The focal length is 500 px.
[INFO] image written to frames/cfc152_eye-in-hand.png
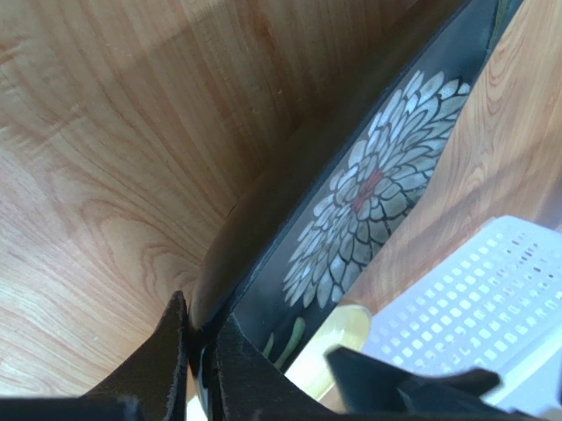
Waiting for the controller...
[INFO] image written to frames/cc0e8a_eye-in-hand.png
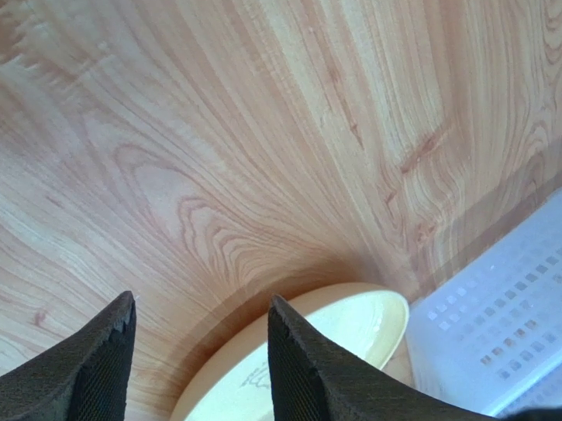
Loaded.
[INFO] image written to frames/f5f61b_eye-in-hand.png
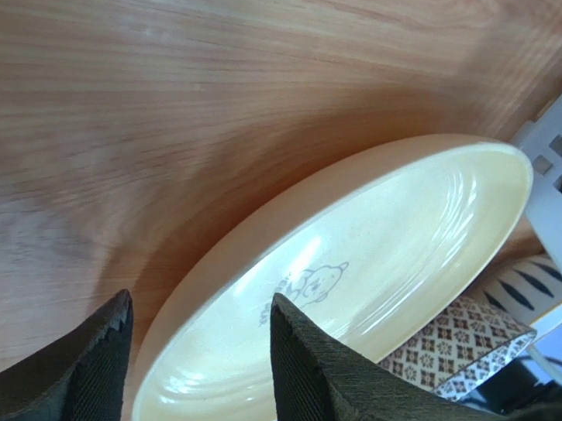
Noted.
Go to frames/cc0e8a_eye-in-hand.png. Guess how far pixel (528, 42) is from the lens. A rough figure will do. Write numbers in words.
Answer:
Two hundred ninety-seven millimetres
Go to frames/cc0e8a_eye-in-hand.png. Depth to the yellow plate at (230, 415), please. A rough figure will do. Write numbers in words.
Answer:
Three hundred sixty-nine millimetres
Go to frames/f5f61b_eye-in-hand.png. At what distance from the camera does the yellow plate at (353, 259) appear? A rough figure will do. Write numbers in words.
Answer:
Two hundred thirty-one millimetres
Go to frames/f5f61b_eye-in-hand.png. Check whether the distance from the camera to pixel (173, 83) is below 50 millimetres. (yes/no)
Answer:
No
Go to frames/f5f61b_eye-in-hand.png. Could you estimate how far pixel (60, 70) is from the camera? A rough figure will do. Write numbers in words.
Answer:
One hundred three millimetres
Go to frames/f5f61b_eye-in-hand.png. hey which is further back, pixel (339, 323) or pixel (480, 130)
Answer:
Pixel (339, 323)
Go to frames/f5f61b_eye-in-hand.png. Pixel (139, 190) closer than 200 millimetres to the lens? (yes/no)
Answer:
Yes
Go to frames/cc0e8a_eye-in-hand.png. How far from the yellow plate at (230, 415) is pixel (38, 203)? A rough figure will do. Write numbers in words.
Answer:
Two hundred sixty-one millimetres
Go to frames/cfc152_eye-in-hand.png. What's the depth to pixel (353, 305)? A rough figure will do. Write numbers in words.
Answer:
Four hundred seven millimetres
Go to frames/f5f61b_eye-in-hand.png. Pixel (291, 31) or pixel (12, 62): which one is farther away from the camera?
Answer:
Pixel (291, 31)
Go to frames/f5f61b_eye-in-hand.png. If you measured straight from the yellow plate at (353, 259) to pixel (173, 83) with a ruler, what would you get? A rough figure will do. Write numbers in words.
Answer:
One hundred thirty-four millimetres
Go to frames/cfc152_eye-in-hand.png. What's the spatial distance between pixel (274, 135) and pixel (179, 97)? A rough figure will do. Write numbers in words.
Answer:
Fifty-six millimetres
